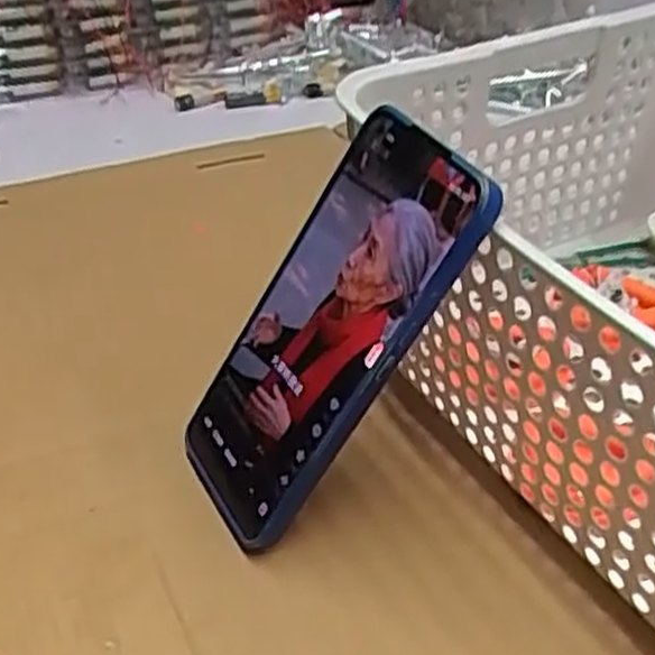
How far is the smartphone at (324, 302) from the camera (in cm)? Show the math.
Edges: (460, 154), (217, 511)
Real size across the line of sight ~ 16.7 cm
Size in pixels = sqrt((460 - 217)**2 + (511 - 154)**2) = 432 px
Focal length ~ 870 px
Distance from the camera = focal length * real size / size in pixels = 870 * 16.7 / 432 = 33.6 cm
